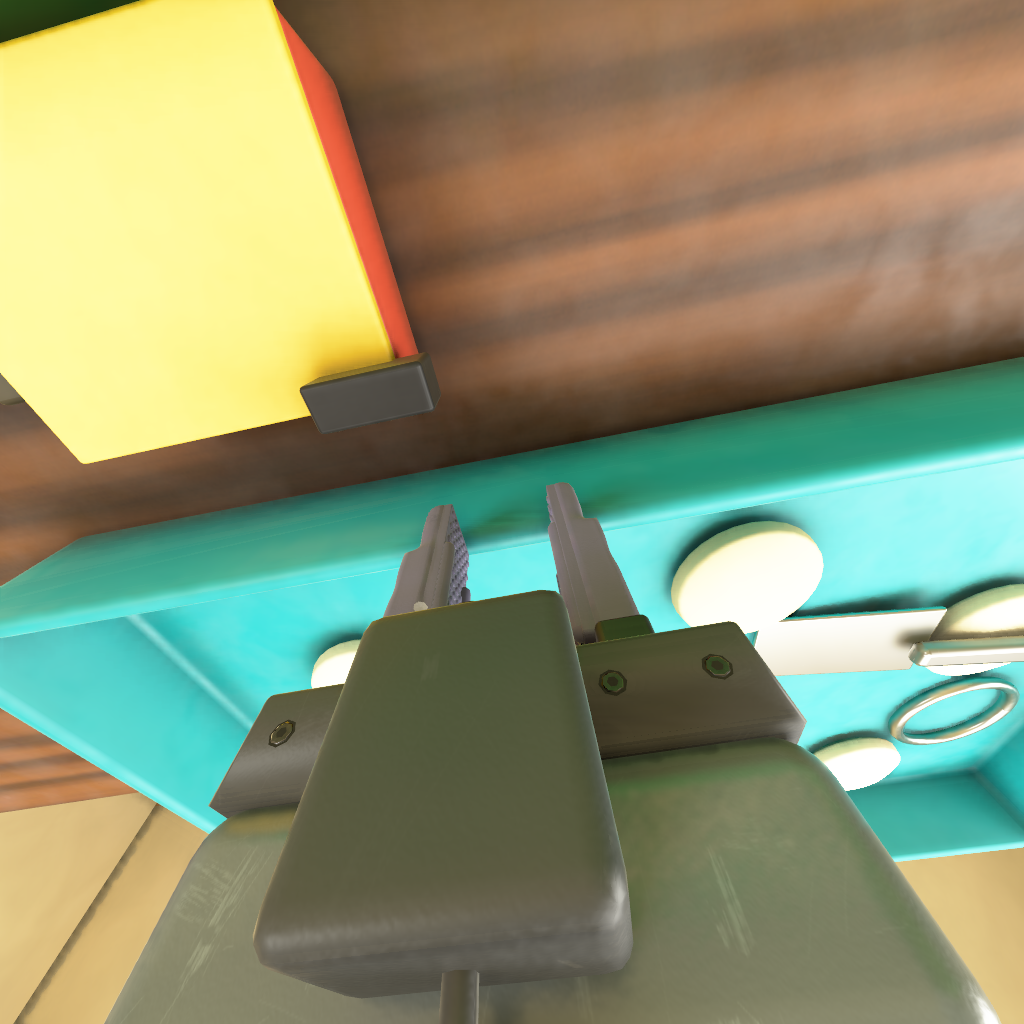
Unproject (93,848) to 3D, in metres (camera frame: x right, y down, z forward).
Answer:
(-2.068, 1.663, 1.818)

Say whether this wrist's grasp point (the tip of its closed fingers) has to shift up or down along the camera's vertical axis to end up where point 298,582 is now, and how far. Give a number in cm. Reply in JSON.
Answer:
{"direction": "down", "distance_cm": 2.9}

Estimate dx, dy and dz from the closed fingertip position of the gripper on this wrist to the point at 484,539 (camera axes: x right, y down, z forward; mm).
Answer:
(-10, 8, 9)

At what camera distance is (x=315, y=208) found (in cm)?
12.9

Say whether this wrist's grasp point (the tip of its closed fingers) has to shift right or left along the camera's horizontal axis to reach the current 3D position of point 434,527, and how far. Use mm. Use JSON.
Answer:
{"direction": "left", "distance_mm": 26}

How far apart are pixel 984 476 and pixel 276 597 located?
1.677 ft

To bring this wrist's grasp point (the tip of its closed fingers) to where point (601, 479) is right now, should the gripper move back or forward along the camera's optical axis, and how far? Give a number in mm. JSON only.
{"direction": "forward", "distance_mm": 29}

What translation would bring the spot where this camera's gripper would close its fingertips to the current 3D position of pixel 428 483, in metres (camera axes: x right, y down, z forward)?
(-0.048, -0.021, 0.064)

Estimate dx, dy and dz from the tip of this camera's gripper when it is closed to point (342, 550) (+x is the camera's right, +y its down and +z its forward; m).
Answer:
(-0.078, 0.014, 0.018)

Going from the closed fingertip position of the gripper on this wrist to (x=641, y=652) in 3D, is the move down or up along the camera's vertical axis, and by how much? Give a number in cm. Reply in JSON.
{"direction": "down", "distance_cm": 2.2}

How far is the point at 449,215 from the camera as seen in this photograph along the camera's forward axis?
0.577ft

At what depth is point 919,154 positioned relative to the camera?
0.562ft

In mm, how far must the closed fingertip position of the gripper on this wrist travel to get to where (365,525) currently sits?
82

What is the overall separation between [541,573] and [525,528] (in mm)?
121

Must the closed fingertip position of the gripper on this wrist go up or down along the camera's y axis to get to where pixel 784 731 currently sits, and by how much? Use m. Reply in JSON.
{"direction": "down", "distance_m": 0.028}

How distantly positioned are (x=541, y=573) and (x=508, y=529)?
12.2 centimetres

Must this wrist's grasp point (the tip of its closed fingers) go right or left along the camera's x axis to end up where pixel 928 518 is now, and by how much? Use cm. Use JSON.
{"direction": "right", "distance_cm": 30.6}

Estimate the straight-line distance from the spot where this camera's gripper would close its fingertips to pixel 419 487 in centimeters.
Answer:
8.3

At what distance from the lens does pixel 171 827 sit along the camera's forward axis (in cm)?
202.9

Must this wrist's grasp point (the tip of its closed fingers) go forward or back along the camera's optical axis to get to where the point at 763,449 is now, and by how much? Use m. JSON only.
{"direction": "forward", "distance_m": 0.024}
